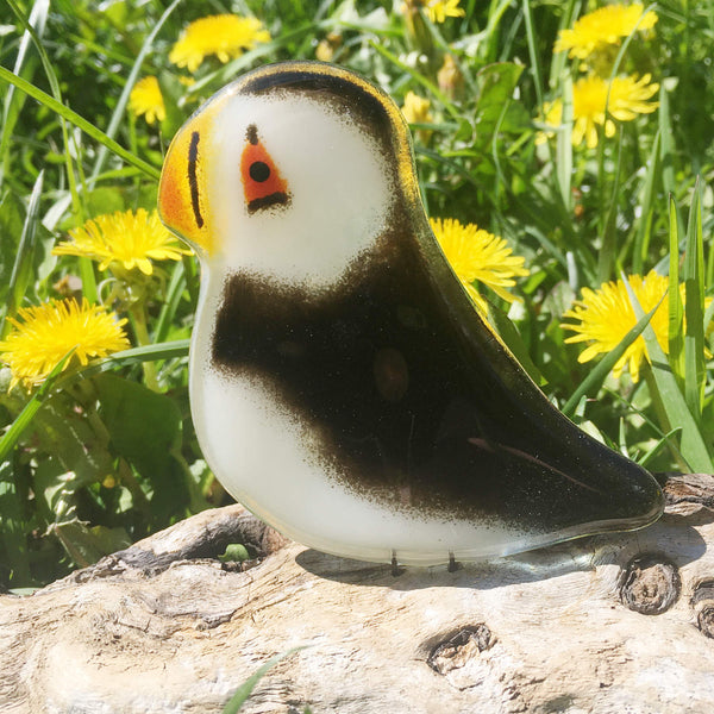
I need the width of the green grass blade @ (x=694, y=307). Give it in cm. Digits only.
0.6

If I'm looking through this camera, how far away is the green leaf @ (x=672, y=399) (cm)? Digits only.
40.1

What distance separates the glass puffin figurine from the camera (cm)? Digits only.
33.0

